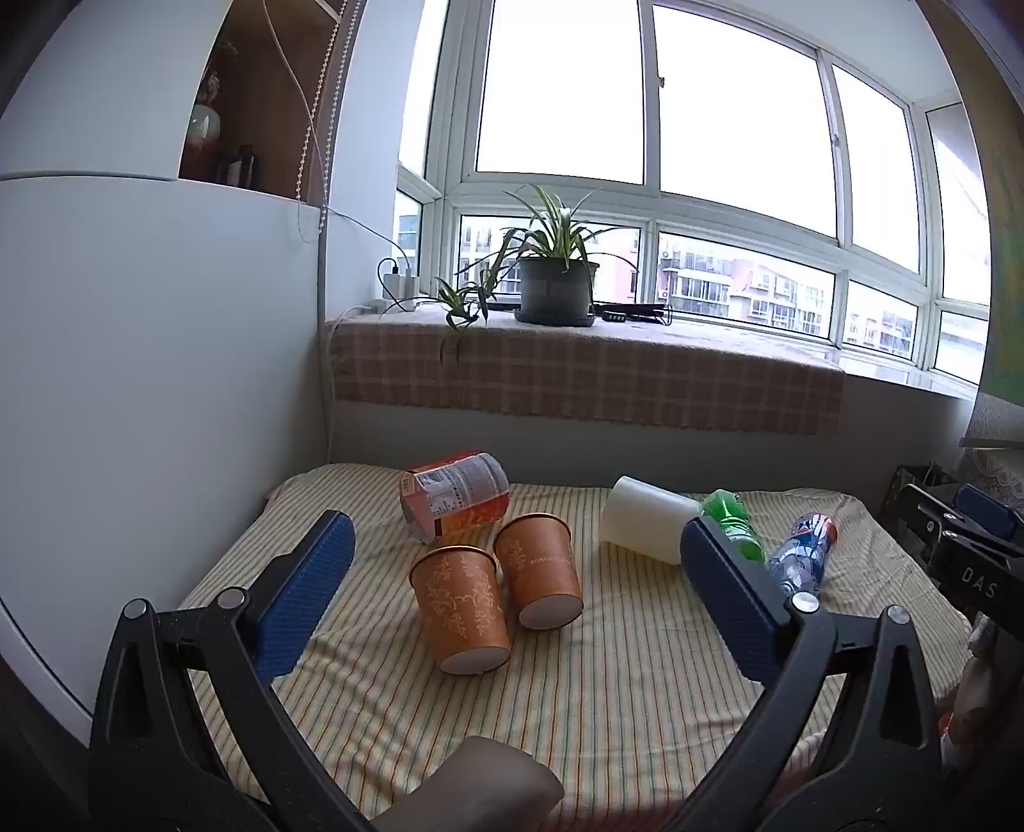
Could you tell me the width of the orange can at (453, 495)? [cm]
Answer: 7.4 centimeters
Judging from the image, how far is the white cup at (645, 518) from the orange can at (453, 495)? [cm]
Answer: 19.0 centimeters
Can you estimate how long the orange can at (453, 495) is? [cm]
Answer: 11.5 centimeters
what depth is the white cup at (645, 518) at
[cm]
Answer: 36.3 centimeters
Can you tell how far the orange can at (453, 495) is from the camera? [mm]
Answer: 375 millimeters
